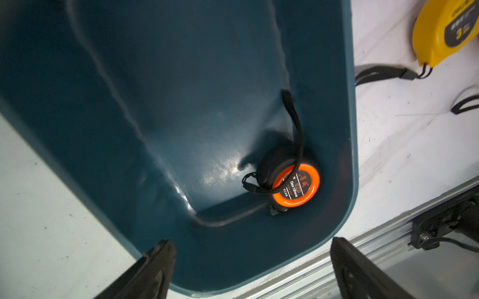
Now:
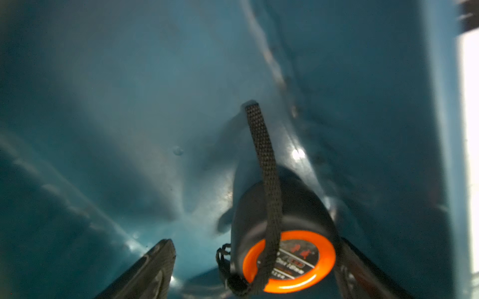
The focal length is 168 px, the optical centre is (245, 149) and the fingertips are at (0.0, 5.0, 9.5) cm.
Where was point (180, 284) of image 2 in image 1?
[194, 211]
